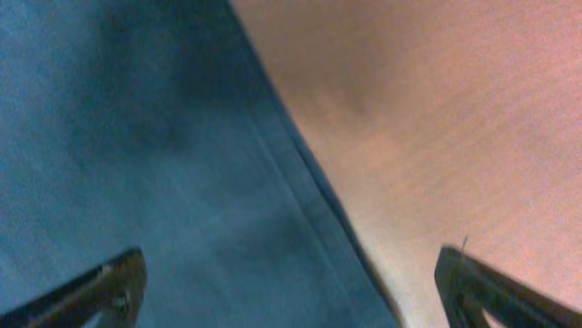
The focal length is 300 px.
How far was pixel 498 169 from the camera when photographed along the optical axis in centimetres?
15.5

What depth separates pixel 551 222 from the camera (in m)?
0.16

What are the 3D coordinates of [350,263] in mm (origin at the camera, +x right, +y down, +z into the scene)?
(34, 56, 162)

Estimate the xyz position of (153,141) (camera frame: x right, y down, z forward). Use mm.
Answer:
(-69, -11, 150)

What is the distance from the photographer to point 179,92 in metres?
0.15

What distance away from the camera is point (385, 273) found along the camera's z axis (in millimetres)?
164

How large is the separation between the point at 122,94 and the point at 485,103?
0.18 meters

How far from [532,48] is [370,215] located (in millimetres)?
115

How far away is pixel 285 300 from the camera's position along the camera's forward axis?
0.17 m

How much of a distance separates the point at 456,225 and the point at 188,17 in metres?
0.17

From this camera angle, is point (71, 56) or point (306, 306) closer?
point (71, 56)

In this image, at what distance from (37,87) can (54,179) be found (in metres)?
0.05

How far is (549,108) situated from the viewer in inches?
5.91

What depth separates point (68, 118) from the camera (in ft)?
0.48

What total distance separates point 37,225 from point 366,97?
0.610 ft

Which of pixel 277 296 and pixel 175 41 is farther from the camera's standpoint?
pixel 277 296

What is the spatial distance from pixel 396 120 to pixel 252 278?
0.374 feet

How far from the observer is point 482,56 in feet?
0.48

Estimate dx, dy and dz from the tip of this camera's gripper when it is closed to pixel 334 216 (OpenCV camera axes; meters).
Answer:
(0.025, -0.006, 0.063)

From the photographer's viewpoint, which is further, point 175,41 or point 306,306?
point 306,306

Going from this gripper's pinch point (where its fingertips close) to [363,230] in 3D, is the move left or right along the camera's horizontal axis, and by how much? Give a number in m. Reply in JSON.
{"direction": "right", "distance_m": 0.041}

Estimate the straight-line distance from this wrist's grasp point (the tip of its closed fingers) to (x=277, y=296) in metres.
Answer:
0.08

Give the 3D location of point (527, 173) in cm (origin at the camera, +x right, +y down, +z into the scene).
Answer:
(12.8, 0.6, 15.5)

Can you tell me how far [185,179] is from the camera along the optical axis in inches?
6.05

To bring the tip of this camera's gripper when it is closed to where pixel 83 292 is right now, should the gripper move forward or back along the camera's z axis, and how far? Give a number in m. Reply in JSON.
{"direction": "back", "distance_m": 0.027}
